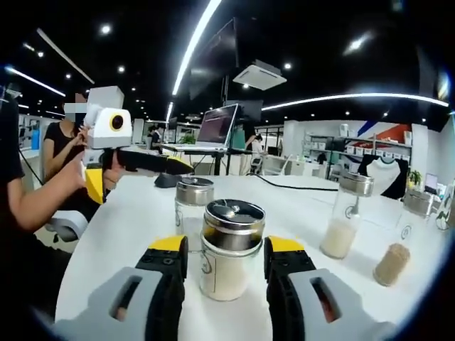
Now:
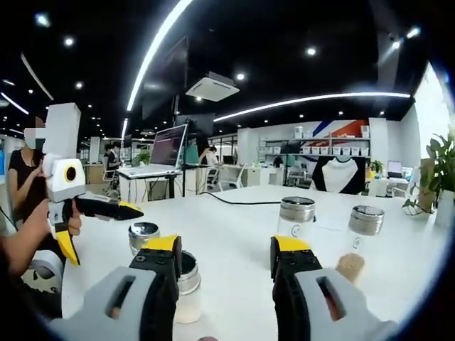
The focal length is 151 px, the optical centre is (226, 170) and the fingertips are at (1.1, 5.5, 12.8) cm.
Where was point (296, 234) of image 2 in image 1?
[350, 216]
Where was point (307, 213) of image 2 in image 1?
[366, 186]
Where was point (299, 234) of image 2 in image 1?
[352, 217]
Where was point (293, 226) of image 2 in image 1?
[347, 207]
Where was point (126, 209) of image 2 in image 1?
[175, 163]
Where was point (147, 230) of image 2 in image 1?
[200, 182]
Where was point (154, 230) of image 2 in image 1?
[208, 184]
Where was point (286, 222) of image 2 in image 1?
[346, 194]
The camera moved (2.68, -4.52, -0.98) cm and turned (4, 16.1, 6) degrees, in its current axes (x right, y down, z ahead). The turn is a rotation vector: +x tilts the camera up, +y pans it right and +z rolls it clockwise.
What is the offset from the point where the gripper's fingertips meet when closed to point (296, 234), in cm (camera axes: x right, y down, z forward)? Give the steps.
Match in image 1: (350, 216)
Lens distortion: too large to triangulate
Estimated depth: about 18.0 cm
Right of the camera: about 9.9 cm
Down from the camera: about 9.1 cm
From the fingertips = (right, down, depth) - fingertips = (9.9, 9.1, 18.0) - (1.1, 5.5, 12.8) = (8.8, 3.6, 5.2) cm
Between the fingers? no
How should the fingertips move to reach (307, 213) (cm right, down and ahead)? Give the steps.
Match in image 1: (366, 186)
Lens distortion: too large to triangulate
Estimated depth: about 17.7 cm
Right of the camera: about 11.1 cm
Down from the camera: about 6.0 cm
From the fingertips = (right, down, depth) - fingertips = (11.1, 6.0, 17.7) - (1.1, 5.5, 12.8) = (10.0, 0.5, 4.9) cm
Between the fingers? no
